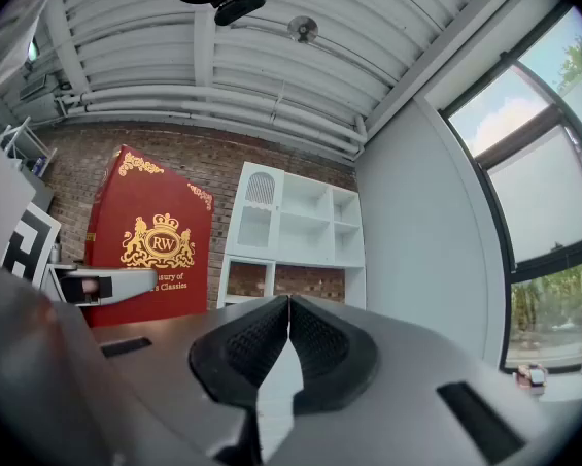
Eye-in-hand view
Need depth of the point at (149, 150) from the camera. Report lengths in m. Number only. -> 1.101
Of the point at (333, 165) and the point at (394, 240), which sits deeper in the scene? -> point at (333, 165)
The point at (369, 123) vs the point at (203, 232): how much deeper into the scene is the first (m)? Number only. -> 1.169
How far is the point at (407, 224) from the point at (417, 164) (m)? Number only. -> 0.498
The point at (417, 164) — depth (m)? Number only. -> 0.993
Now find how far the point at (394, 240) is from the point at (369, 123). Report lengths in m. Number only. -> 1.293
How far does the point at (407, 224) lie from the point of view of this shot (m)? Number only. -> 1.082
